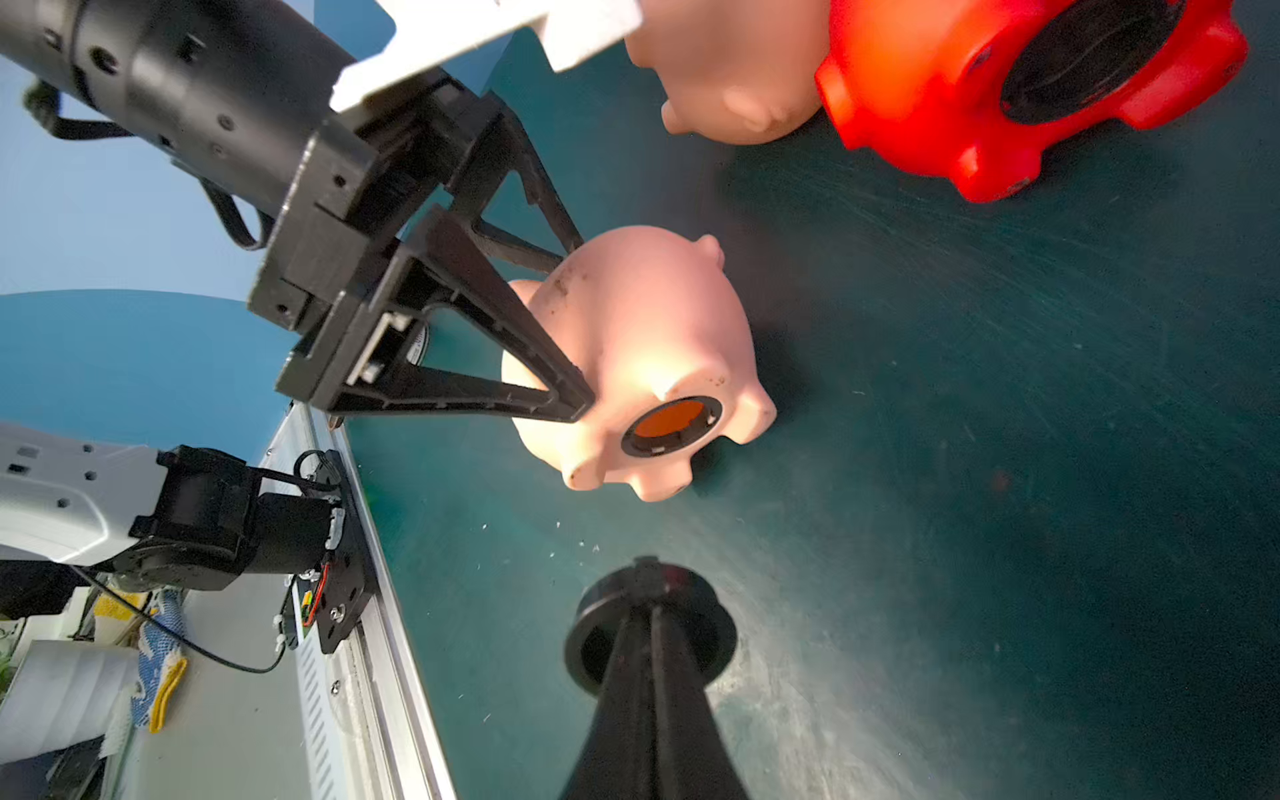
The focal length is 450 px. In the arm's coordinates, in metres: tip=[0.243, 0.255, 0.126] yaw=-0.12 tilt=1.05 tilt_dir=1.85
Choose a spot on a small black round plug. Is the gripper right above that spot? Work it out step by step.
Small black round plug: pixel (588, 648)
Where the gripper would land: (804, 632)
Error right in the image ≈ -0.011 m
Error up in the image ≈ -0.002 m
Image right, in the arm's axes = (cos(yaw), sin(yaw)) = (cos(-0.12), sin(-0.12)) = (0.993, -0.120)
Image up, in the arm's axes = (-sin(yaw), cos(yaw)) = (0.120, 0.993)
Move = error right × image right + error up × image up = -0.011 × (0.993, -0.120) + (-0.002) × (0.120, 0.993) = (-0.011, -0.001) m
Goal = tip + move = (0.243, 0.255) + (-0.011, -0.001) = (0.232, 0.254) m
Length of the move = √((-0.011)² + (-0.001)²) = 0.011 m
Lined up (within 0.02 m)? 0.011 < 0.02, so yes
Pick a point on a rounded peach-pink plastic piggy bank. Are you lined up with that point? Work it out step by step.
Rounded peach-pink plastic piggy bank: pixel (645, 331)
Where the gripper would land: (804, 632)
Error right in the image ≈ -0.018 m
Error up in the image ≈ 0.093 m
Image right, in the arm's axes = (cos(yaw), sin(yaw)) = (cos(-0.12), sin(-0.12)) = (0.993, -0.120)
Image up, in the arm's axes = (-sin(yaw), cos(yaw)) = (0.120, 0.993)
Move = error right × image right + error up × image up = -0.018 × (0.993, -0.120) + 0.093 × (0.120, 0.993) = (-0.007, 0.095) m
Goal = tip + move = (0.243, 0.255) + (-0.007, 0.095) = (0.236, 0.350) m
Length of the move = √((-0.007)² + 0.095²) = 0.095 m
Lined up (within 0.02 m)? 0.095 ≥ 0.02, so no
